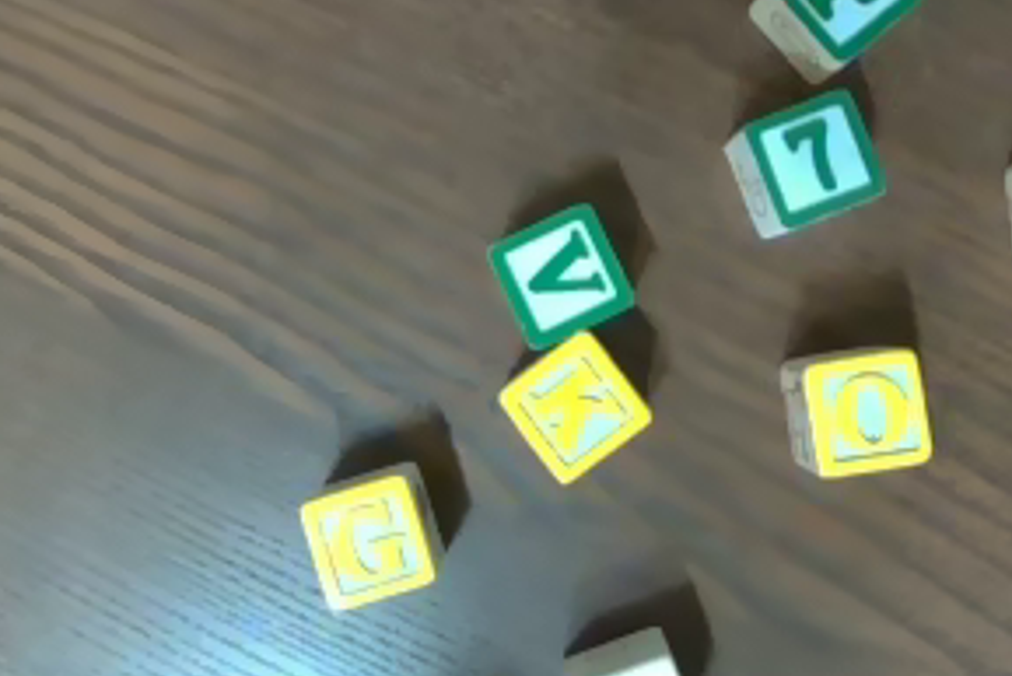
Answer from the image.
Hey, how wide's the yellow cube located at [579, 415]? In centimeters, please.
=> ~2.9 centimetres
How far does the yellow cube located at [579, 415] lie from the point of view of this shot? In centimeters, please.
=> ~29.9 centimetres
